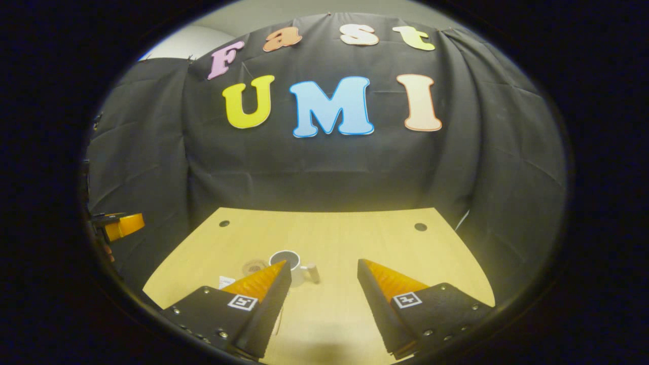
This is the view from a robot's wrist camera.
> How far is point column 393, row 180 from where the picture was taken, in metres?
0.740
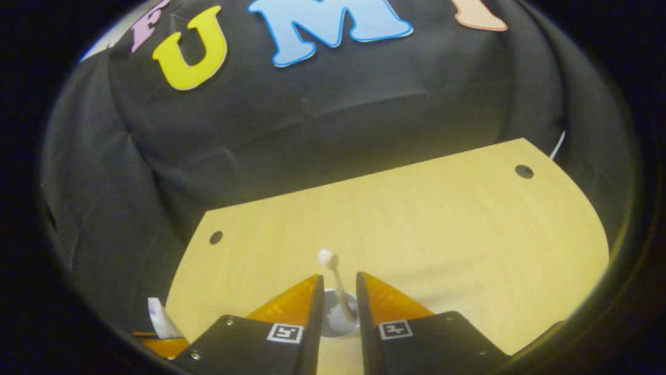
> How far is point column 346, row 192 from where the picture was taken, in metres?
0.484
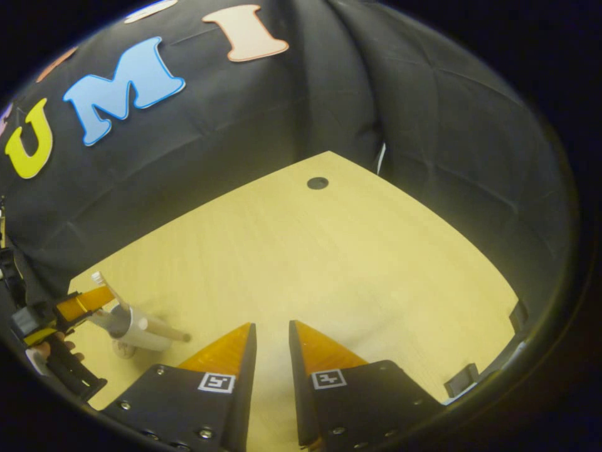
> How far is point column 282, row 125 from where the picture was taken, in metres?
0.537
